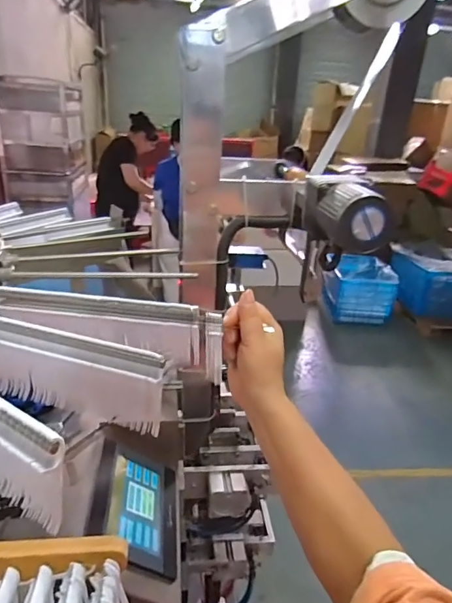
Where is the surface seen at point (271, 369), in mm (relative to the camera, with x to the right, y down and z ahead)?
(45, 68, 426)

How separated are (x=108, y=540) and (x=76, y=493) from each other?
239 mm

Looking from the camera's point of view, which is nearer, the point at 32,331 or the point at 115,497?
the point at 32,331

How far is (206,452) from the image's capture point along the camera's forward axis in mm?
910

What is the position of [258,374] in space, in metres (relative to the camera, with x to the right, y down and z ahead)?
(0.032, 0.073, 0.421)

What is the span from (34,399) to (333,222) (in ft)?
1.180

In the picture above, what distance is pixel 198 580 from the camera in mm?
1129

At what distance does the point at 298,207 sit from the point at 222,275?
0.146m

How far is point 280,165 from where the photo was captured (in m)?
0.898

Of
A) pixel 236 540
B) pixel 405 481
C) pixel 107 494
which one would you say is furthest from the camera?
pixel 405 481

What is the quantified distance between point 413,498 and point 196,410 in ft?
4.923

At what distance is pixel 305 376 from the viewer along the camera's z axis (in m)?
2.668

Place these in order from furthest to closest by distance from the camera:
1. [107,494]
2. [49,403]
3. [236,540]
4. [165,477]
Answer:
[236,540]
[165,477]
[107,494]
[49,403]

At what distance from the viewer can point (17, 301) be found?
1.436 ft

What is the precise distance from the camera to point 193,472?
853 millimetres

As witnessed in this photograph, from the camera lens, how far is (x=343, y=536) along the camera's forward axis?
1.209 ft

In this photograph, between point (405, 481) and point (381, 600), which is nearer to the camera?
point (381, 600)

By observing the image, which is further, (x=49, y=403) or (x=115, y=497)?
(x=115, y=497)

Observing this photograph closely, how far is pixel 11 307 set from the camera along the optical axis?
43.1cm

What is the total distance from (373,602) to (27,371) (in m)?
0.346

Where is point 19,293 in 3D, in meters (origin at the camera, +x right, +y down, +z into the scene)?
(-0.212, -0.008, 0.437)

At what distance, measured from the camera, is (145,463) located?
710mm

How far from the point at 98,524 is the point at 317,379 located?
2.219 meters
